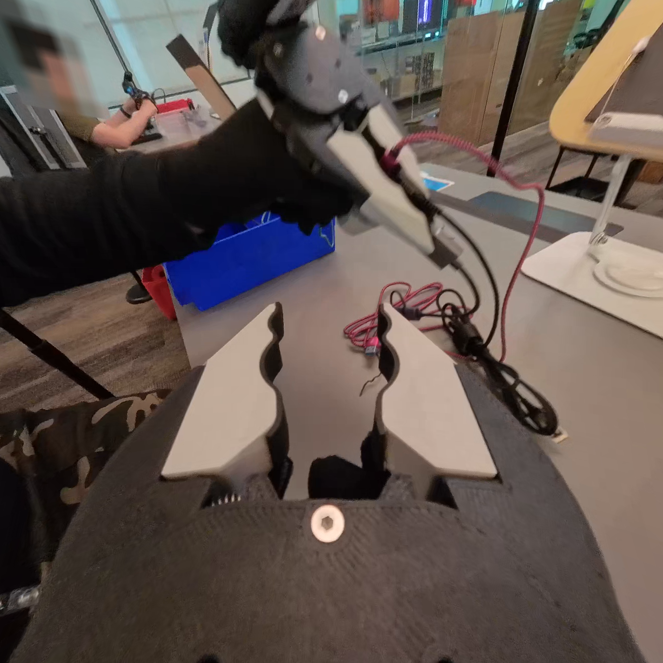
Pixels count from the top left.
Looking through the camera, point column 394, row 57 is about 434 centimeters away.
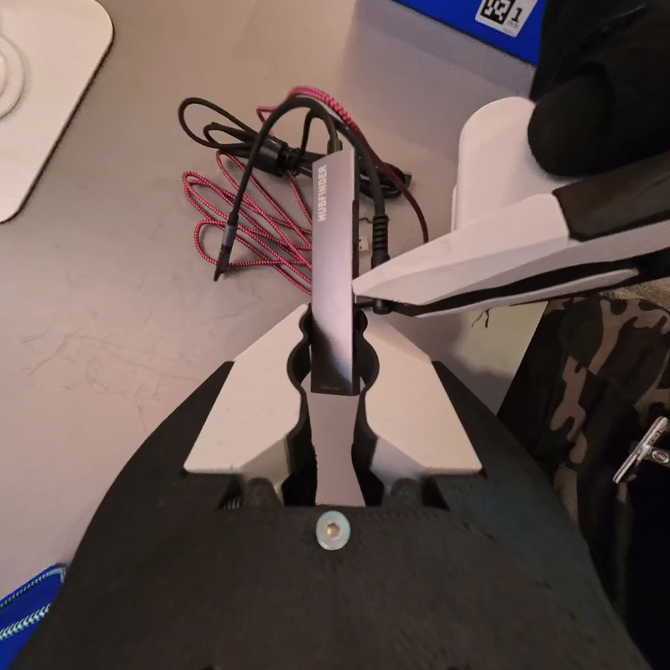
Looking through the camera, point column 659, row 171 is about 6 centimeters away.
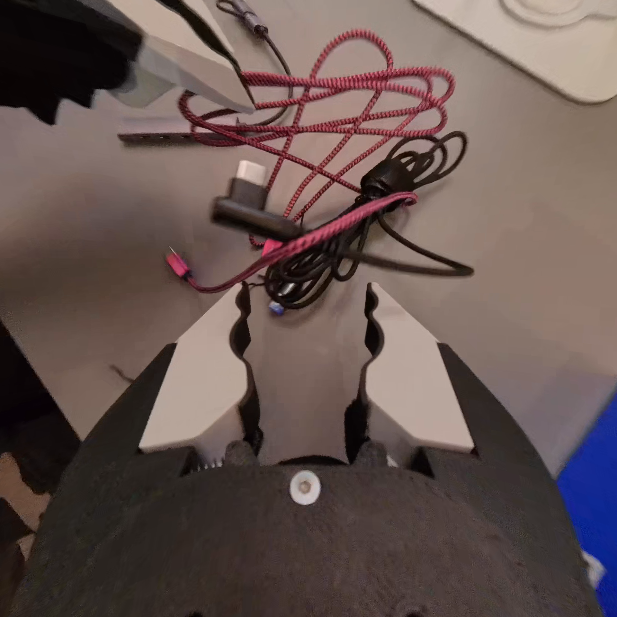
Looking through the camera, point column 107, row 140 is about 23 centimeters away.
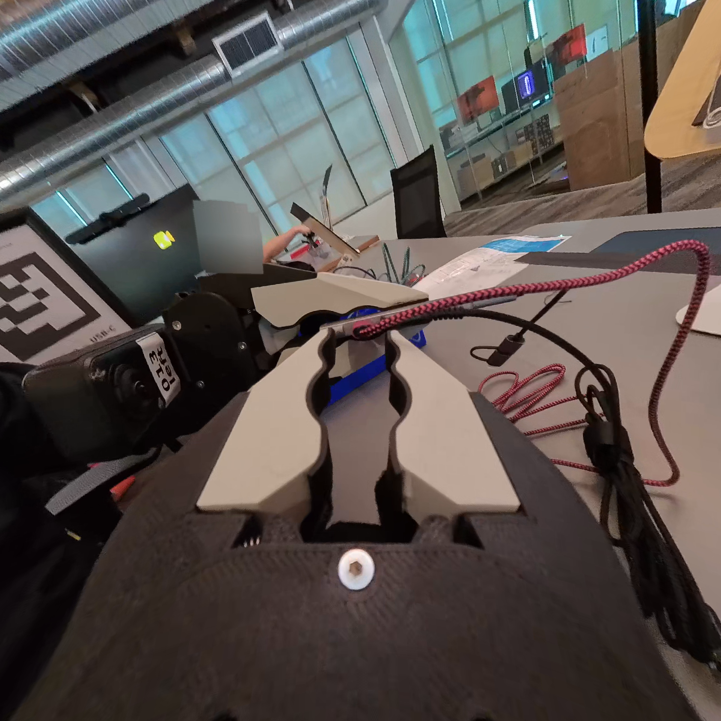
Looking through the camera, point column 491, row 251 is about 73 centimeters away.
